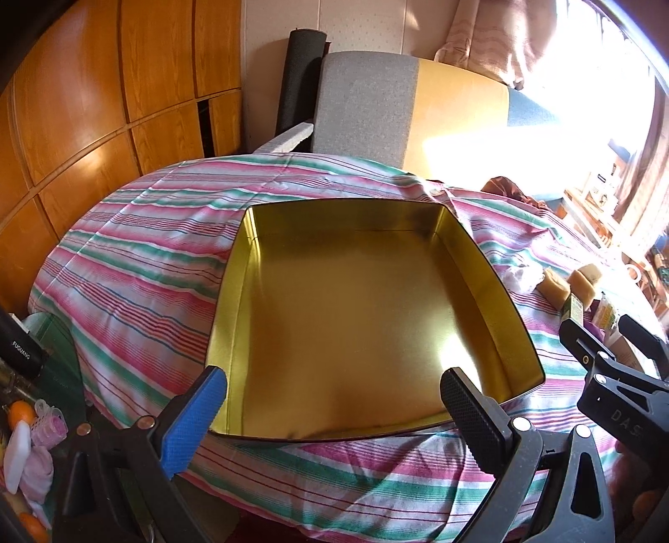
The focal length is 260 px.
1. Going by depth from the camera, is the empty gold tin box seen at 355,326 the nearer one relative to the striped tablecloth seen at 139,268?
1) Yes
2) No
1) Yes
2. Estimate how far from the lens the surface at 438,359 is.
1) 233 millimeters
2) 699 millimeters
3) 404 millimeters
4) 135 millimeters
1) 233 millimeters
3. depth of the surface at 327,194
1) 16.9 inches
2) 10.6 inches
1) 16.9 inches
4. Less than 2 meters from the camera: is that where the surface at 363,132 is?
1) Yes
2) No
1) Yes
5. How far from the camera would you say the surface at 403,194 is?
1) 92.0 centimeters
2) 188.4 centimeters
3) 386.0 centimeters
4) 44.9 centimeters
4) 44.9 centimeters
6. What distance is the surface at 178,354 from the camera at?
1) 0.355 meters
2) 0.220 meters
2) 0.220 meters
